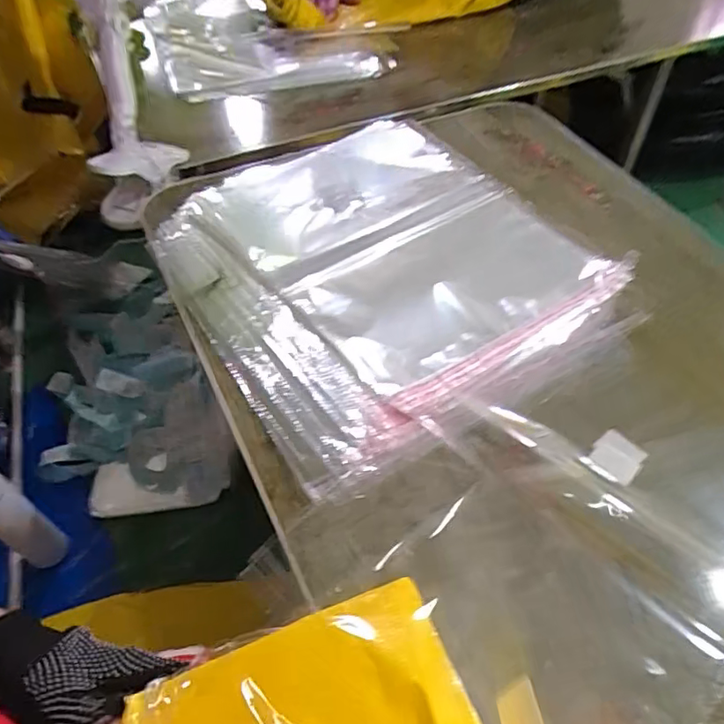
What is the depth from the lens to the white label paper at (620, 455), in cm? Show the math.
Opposite edges: (594, 442), (637, 475)
True size across the view ~ 4.7 cm
Apparent size = sqrt((637 - 594)**2 + (475 - 442)**2) = 54 px
Focal length ~ 570 px
Distance from the camera = focal length * true size / apparent size = 570 * 4.7 / 54 = 49.6 cm
